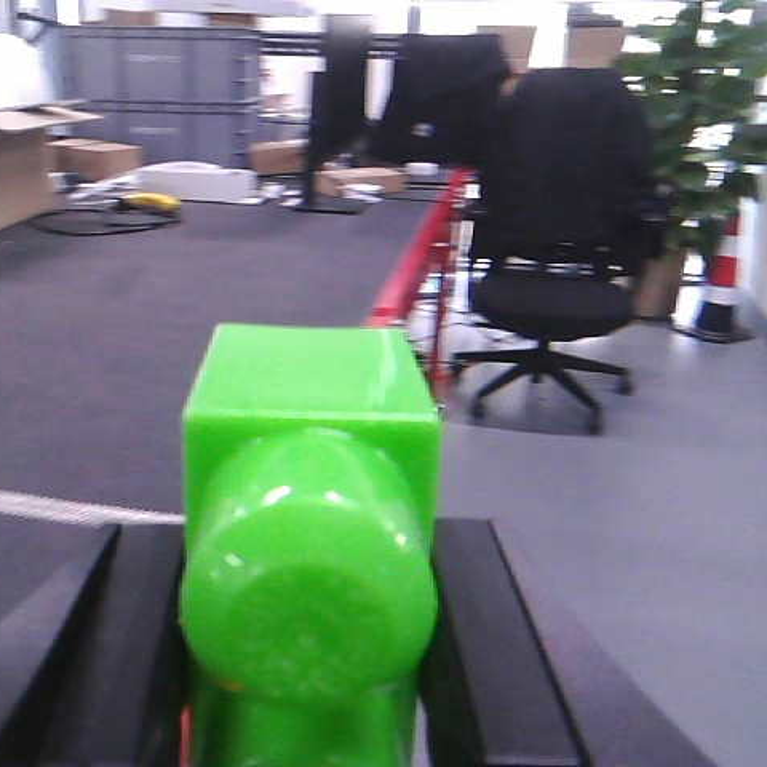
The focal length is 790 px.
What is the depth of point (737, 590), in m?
2.141
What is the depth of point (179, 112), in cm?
261.5
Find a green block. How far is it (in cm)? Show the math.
Position in the image: (313, 480)
Opposite edges: (185, 544), (432, 547)
Apparent size = sqrt((432 - 185)**2 + (547 - 544)**2) = 247 px
True size ~ 2.9 cm
Distance = focal length * true size / apparent size = 790 * 2.9 / 247 = 9.3 cm
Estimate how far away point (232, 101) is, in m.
2.535
